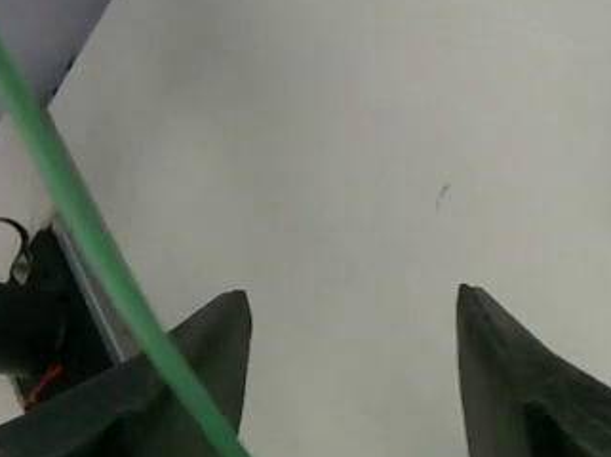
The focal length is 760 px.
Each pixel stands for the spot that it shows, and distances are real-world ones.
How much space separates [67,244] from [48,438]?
1.725ft

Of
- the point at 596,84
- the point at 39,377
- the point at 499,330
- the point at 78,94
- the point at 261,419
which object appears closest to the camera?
the point at 499,330

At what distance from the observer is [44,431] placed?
8.4cm

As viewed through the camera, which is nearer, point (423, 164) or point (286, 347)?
point (423, 164)

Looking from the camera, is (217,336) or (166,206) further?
(166,206)

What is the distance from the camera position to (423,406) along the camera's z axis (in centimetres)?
33.0

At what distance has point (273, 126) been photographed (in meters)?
0.460

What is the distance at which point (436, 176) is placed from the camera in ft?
1.176

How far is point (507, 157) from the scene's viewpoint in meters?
0.332

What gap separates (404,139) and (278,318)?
11.8 centimetres

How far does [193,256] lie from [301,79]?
0.131 meters

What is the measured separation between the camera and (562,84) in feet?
1.050

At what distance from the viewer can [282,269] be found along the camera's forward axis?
1.381 feet

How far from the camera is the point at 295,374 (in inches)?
15.42

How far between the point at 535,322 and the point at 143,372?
0.230 meters

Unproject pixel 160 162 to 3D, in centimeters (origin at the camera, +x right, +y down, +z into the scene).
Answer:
(-10.1, -4.7, 54.2)

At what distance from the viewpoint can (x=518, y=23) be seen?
34.6 cm

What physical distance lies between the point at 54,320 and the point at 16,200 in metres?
0.188

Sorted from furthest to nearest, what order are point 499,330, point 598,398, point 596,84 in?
point 596,84, point 499,330, point 598,398

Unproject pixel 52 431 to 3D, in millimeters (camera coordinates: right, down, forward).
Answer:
(-27, 22, 84)

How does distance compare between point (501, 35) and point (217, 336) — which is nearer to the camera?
point (217, 336)

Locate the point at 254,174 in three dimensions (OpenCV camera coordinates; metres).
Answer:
(-0.030, -0.033, 0.462)

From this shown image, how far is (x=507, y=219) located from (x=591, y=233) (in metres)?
0.041
